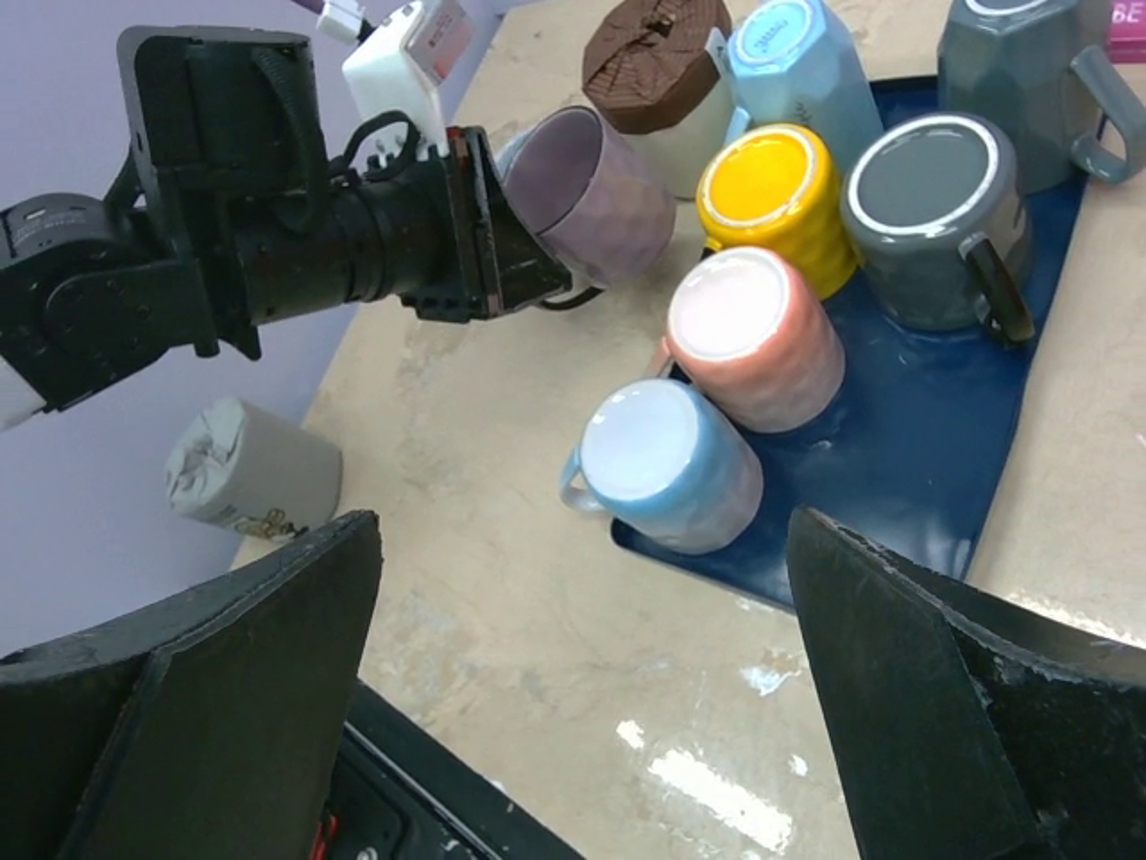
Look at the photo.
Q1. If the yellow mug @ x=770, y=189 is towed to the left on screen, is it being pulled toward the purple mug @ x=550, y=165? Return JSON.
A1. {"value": "yes"}

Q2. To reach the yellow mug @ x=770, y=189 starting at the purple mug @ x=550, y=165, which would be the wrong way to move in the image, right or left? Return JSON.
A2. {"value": "left"}

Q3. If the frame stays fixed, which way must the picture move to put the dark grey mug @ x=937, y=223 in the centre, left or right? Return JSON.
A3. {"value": "left"}

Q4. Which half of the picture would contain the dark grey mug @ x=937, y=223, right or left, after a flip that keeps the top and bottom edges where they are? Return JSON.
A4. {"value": "left"}

